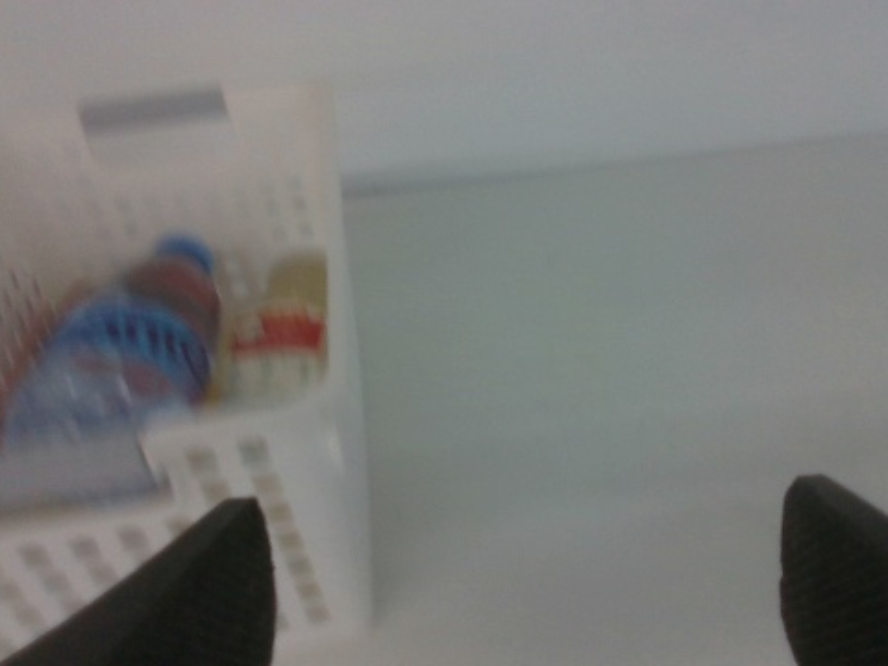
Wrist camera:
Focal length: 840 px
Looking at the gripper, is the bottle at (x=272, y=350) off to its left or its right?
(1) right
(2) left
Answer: (2) left
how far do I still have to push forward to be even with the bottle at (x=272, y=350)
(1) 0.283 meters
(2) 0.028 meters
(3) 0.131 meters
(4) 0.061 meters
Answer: (1) 0.283 meters
